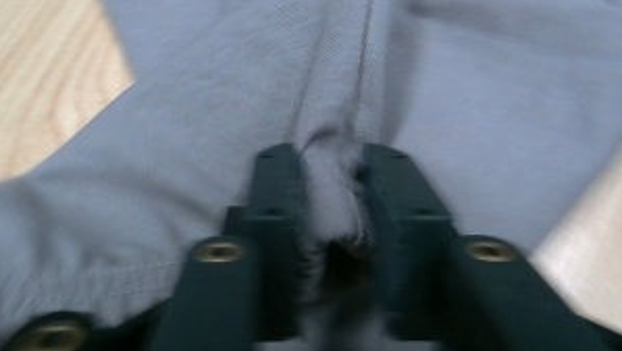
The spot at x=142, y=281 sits ten centimetres from the camera.
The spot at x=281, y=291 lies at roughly eight centimetres from the camera.
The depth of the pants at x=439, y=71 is thirteen centimetres.
